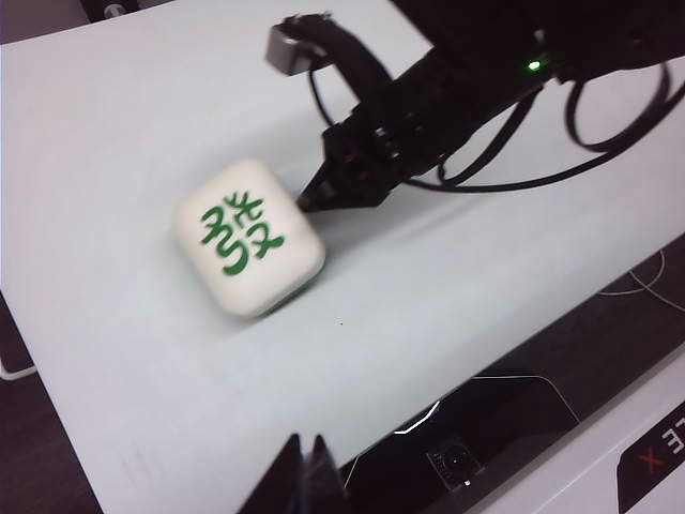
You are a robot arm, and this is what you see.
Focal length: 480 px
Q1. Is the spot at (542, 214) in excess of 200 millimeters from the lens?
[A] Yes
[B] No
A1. A

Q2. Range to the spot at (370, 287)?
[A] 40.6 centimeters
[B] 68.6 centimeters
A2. A

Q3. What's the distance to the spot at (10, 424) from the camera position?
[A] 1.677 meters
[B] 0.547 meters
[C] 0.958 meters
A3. C

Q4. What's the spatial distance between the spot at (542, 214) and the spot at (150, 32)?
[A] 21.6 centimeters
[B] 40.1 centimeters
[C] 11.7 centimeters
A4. B

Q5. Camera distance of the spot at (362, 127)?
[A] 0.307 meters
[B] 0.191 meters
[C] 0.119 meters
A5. A

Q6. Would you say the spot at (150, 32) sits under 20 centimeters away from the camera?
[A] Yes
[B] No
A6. B

